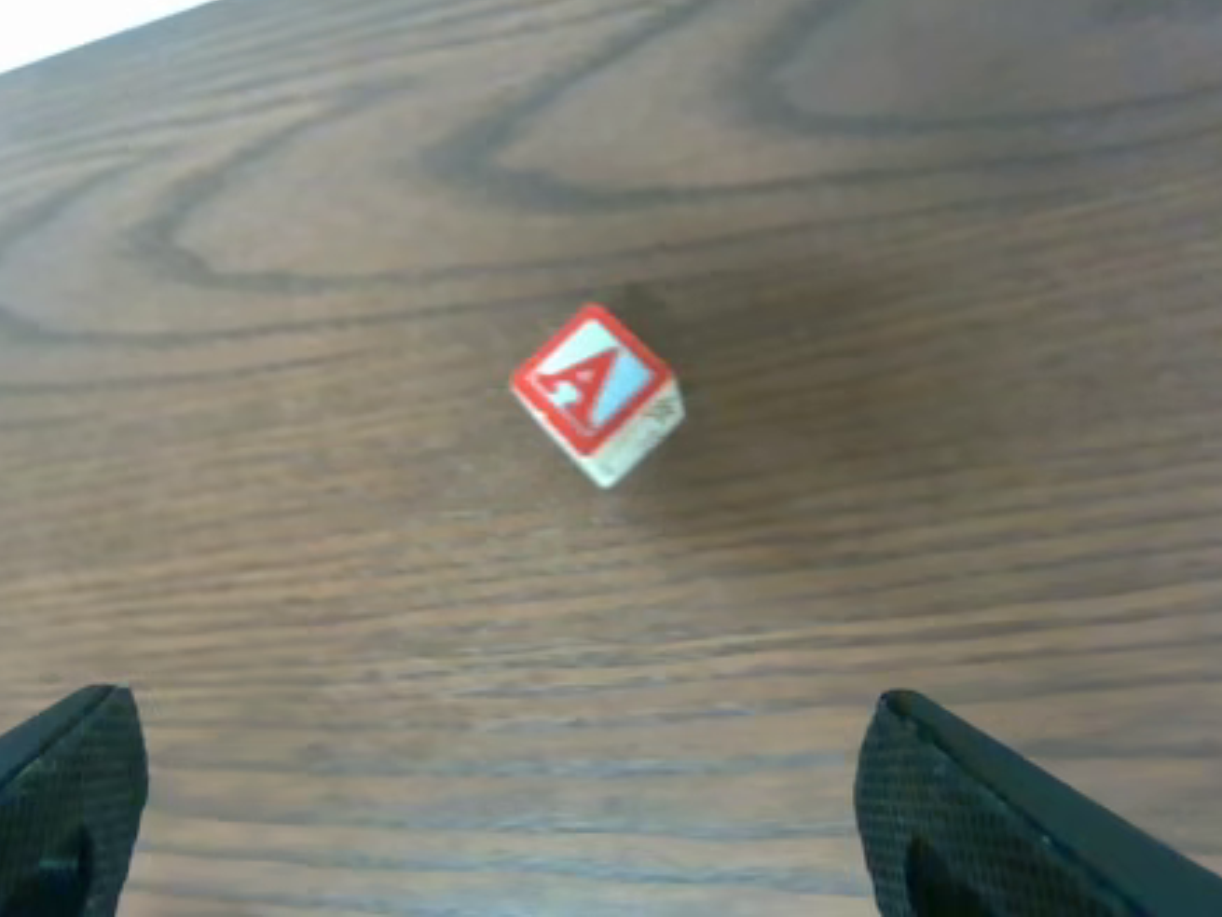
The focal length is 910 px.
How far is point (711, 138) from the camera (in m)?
0.268
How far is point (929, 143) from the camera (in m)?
0.250
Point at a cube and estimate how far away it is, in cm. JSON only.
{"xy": [594, 387], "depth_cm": 22.1}
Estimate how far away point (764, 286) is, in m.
0.250
